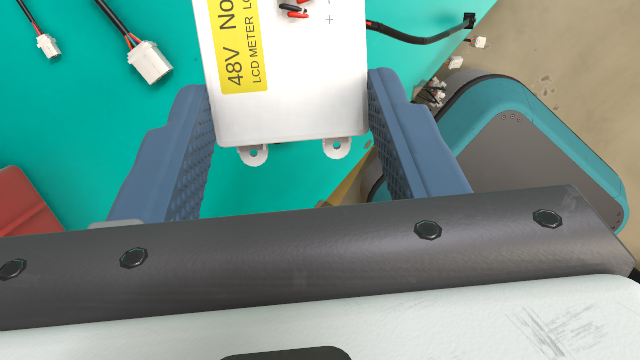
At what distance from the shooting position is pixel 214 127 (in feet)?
0.514

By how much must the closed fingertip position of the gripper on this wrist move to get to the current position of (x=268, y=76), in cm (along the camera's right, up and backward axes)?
(-0.7, 0.7, 1.0)

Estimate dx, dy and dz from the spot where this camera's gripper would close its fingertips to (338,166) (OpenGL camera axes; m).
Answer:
(0.026, -0.019, -0.186)

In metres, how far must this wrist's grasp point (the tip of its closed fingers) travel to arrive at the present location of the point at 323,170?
0.189

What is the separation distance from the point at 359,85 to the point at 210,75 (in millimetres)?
53

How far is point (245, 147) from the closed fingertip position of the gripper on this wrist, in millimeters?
26

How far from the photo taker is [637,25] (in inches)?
41.20

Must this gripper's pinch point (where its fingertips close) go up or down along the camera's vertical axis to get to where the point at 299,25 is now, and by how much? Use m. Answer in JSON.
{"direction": "up", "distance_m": 0.023}

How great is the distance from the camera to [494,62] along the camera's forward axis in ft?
3.485

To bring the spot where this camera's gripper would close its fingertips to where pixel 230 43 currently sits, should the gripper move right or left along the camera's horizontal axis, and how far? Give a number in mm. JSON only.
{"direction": "left", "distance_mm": 19}

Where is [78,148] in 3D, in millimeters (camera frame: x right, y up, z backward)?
(-189, 25, -332)

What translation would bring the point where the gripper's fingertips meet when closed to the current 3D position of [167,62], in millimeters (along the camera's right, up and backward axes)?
(-99, 55, -148)

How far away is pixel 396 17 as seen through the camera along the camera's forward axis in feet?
1.014

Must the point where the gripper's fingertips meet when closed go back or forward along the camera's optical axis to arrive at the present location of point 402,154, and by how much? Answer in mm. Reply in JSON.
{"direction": "back", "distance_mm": 48}

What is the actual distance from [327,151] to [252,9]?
0.193 ft

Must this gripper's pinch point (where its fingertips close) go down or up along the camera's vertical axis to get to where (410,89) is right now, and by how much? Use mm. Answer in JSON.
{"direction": "up", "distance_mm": 40}

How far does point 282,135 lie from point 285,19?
4.1 centimetres

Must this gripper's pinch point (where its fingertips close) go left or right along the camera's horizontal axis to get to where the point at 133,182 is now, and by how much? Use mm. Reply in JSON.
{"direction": "left", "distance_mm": 37}

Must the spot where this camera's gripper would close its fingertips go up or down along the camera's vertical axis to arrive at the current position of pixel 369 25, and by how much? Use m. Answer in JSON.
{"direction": "up", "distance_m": 0.027}

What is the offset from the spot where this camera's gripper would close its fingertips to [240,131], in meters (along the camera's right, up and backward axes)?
(-0.018, -0.012, 0.003)
